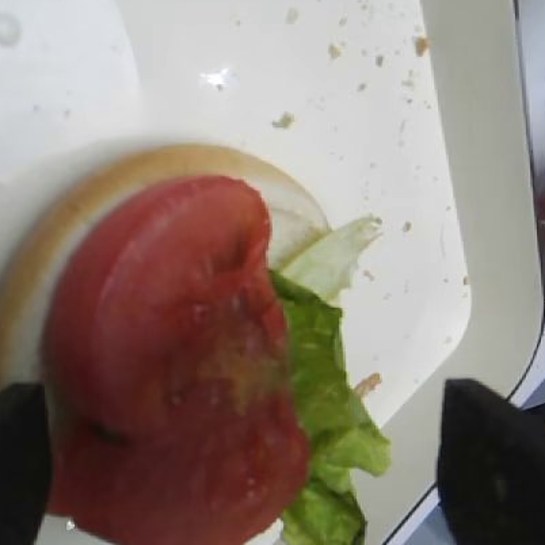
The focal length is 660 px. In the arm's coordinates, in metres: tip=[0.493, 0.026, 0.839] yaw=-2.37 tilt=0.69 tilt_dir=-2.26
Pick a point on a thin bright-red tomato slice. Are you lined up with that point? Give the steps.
Thin bright-red tomato slice: pixel (175, 368)
Where the gripper would land if lowered straight down: (183, 390)
Gap right in the image ≈ -0.002 m
Gap up in the image ≈ 0.005 m
Image right, in the arm's axes = (cos(yaw), sin(yaw)) = (cos(-2.37), sin(-2.37)) = (-0.717, -0.697)
Image up, in the arm's axes = (-sin(yaw), cos(yaw)) = (0.697, -0.717)
Move = gap right · image right + gap up · image up = -0.002 · (-0.717, -0.697) + 0.005 · (0.697, -0.717) = (0.005, -0.002) m
Goal = tip + move = (0.493, 0.026) + (0.005, -0.002) = (0.498, 0.024) m
Length of the move = √(0.005² + (-0.002)²) = 0.005 m
Lined up (within 0.02 m)? 0.005 < 0.02, so yes
